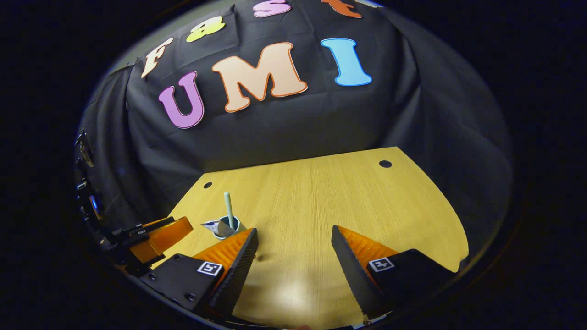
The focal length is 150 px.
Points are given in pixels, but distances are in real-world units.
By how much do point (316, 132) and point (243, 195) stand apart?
399mm

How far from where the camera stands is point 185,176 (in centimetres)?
70.5

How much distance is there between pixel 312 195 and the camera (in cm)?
46.4

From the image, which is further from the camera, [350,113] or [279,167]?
[279,167]

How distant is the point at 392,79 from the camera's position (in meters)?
0.370

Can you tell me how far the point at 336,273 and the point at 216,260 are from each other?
28.0 cm

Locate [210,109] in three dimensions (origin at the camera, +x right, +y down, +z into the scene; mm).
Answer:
(-360, -291, 514)

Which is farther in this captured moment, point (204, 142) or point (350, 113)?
point (204, 142)

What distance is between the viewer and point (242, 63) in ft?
1.323

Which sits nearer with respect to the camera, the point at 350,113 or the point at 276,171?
the point at 350,113

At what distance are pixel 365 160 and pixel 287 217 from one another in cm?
39.8

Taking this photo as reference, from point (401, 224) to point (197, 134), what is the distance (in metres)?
0.871

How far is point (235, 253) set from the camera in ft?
0.290

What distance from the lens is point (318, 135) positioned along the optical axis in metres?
0.581

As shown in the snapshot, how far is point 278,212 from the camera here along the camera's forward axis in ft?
1.402

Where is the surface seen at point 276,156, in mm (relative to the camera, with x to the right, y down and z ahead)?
(-76, -65, 646)

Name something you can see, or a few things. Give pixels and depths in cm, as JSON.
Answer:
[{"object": "cup", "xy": [236, 222], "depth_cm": 29.9}, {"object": "desktop", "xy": [344, 192], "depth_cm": 43.8}]

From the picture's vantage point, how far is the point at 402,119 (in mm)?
475
